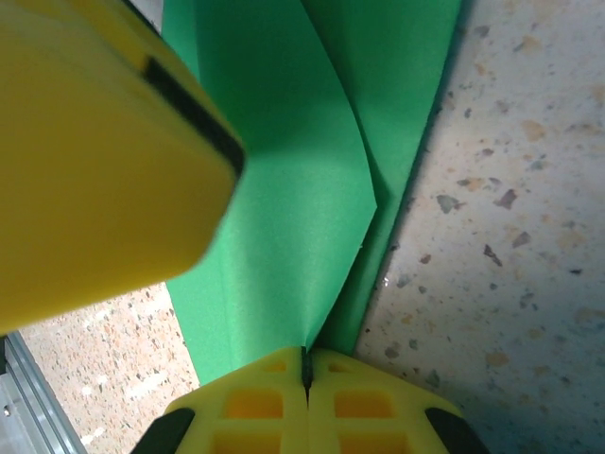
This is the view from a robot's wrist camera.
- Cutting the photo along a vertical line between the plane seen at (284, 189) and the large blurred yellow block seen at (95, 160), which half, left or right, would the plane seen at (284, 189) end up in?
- right
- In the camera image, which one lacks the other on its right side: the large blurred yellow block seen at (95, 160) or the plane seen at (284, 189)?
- the plane
